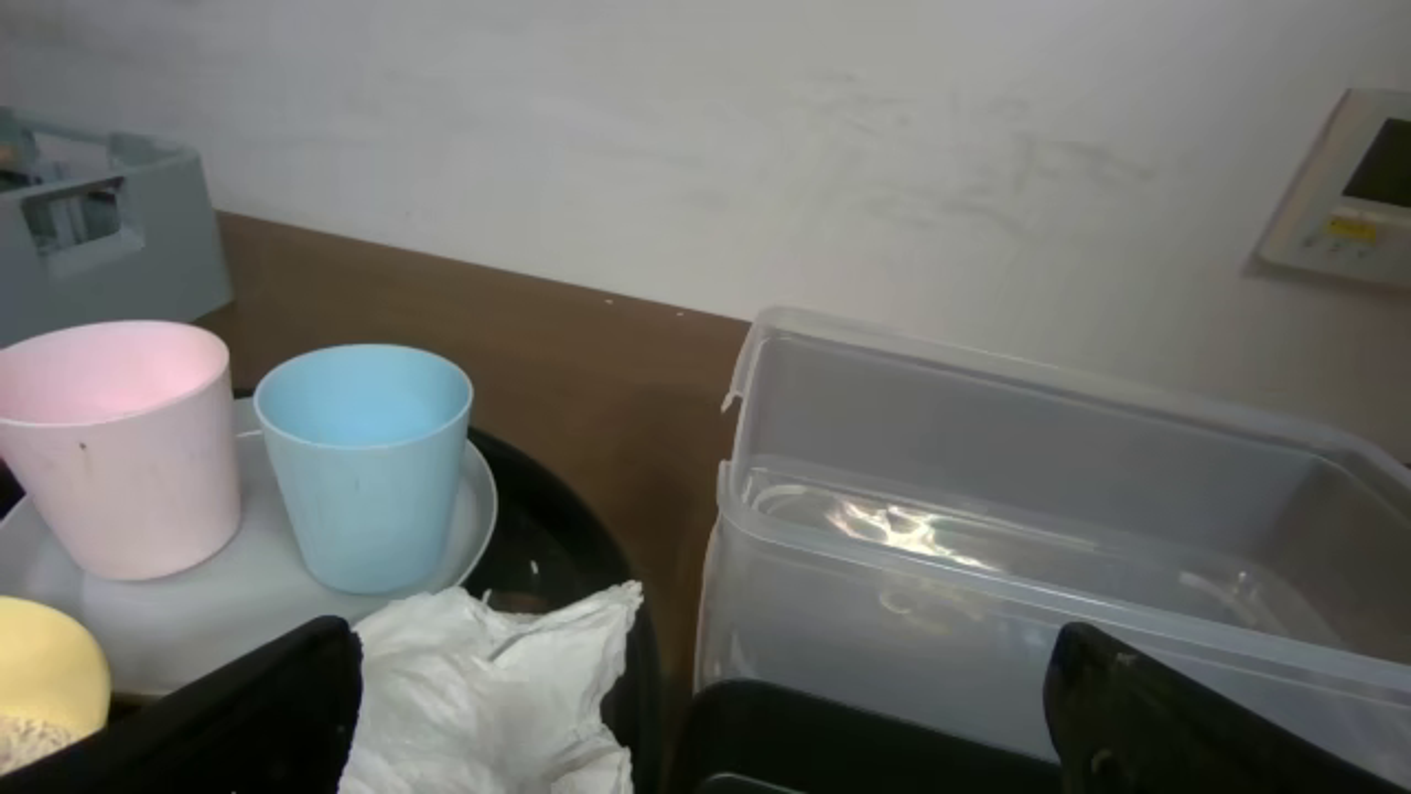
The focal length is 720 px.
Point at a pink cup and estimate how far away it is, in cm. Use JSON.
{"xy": [122, 442], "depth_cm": 23.8}
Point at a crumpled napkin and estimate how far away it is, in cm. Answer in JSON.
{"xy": [497, 684], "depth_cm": 22.0}
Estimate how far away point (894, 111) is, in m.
0.53
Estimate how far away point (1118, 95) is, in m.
0.50
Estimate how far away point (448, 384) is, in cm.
29.5
